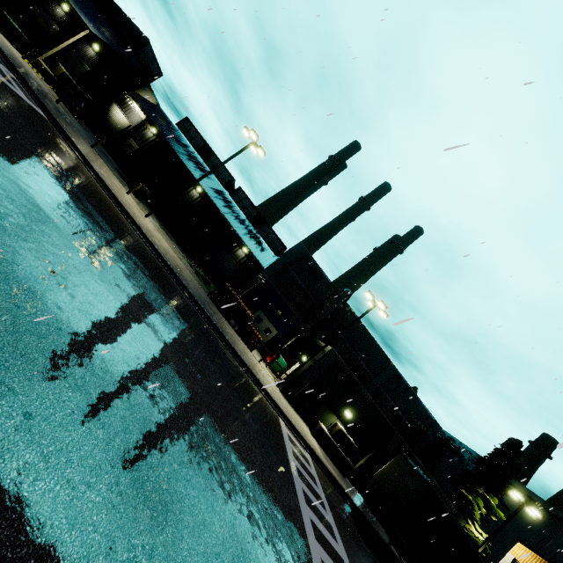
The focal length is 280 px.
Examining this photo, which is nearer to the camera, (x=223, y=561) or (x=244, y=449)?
(x=223, y=561)

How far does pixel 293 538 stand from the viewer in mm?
6984

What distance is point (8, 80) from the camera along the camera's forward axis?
13094 mm

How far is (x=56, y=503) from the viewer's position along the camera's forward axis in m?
2.85

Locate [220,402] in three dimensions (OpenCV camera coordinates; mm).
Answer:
(-1945, 3847, 8953)

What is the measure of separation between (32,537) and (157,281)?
10.4 metres

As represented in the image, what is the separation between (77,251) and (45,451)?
5617 mm

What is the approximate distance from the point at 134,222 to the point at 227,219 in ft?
49.0

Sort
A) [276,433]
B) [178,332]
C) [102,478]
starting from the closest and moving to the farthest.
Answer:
[102,478] → [178,332] → [276,433]

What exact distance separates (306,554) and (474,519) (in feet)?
88.5

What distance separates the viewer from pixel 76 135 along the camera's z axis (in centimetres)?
1788

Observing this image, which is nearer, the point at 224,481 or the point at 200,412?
the point at 224,481

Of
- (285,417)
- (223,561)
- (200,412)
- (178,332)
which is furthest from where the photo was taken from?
(285,417)

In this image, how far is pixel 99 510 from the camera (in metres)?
3.19

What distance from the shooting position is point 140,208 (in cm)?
2198

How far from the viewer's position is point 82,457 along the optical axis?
3.44m

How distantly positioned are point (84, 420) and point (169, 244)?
819 inches

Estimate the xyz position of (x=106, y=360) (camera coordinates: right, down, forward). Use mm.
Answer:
(-3235, 1459, 5215)

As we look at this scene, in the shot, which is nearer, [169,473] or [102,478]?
[102,478]

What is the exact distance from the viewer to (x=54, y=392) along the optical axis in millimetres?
3732

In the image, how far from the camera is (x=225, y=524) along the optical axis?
5012 mm

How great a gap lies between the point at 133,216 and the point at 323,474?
1779 centimetres

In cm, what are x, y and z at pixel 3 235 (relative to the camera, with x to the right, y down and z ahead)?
(-496, -82, 502)
